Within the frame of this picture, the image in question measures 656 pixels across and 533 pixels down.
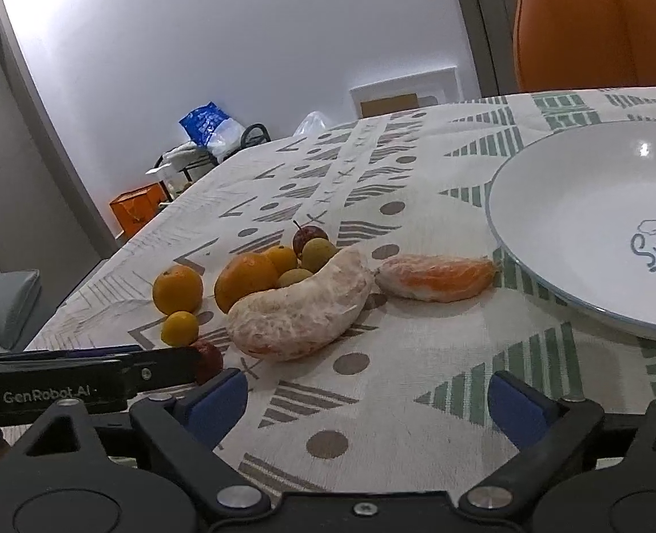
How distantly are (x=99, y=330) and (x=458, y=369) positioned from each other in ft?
1.00

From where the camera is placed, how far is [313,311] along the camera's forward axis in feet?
0.76

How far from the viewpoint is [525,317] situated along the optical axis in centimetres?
19.2

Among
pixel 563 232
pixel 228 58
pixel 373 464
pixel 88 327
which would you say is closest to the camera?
pixel 373 464

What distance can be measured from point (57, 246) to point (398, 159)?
276.3cm

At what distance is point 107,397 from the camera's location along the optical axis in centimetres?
14.9

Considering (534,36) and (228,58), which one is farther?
(228,58)

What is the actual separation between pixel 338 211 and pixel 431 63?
1.51 meters

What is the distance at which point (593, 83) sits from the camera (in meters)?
0.57

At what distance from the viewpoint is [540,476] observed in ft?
0.19

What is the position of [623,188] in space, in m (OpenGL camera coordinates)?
(0.196, 0.054, -0.233)

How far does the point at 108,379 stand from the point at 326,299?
12.4 cm

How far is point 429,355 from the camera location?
0.654 feet

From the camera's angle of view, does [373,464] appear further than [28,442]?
Yes

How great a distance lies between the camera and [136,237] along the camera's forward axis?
50.2 centimetres

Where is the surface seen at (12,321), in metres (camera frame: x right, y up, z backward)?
(-1.180, -0.196, -1.256)

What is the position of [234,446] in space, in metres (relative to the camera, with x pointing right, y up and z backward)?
(-0.047, -0.088, -0.193)

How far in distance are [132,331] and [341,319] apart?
0.19 metres

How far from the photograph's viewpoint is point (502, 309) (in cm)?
20.3

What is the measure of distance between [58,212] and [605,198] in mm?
2991

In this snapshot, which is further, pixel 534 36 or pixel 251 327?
pixel 534 36

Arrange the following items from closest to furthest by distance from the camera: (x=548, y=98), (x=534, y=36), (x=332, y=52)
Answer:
(x=548, y=98)
(x=534, y=36)
(x=332, y=52)

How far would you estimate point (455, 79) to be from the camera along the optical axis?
154.7 centimetres
